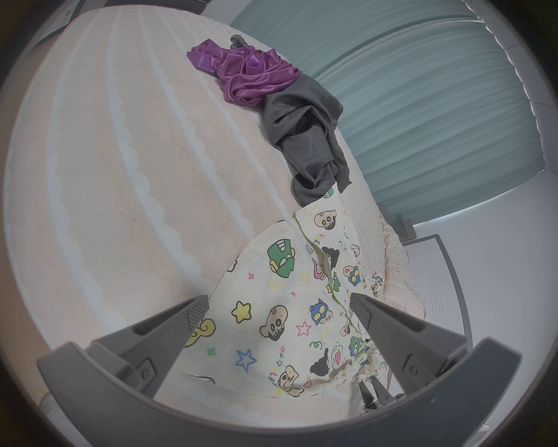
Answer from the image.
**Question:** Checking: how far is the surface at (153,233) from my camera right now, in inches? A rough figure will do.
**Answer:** About 4 in from the camera.

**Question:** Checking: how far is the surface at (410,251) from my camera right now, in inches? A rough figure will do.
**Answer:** About 40 in from the camera.

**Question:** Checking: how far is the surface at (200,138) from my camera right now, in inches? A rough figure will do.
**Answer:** About 6 in from the camera.

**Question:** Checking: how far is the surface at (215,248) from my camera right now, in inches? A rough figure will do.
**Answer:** About 5 in from the camera.

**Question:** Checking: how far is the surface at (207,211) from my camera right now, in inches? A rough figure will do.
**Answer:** About 6 in from the camera.

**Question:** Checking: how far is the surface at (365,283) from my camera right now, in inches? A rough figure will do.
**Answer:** About 13 in from the camera.

